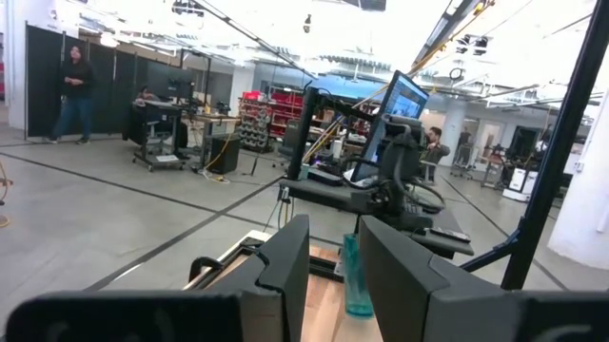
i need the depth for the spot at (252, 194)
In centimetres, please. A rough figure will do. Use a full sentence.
The spot at (252, 194) sits 374 centimetres from the camera.

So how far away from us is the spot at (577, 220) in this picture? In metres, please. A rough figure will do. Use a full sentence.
Along the camera's viewing axis, the spot at (577, 220) is 3.29 metres out.

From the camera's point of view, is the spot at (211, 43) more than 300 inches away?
No.

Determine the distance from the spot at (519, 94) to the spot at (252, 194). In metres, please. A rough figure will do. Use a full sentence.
The straight-line distance between the spot at (519, 94) and the spot at (252, 194) is 4.44 metres.

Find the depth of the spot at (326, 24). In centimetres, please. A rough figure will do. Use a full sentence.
The range from the camera to the spot at (326, 24) is 488 centimetres.

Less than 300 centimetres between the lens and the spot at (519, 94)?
No.

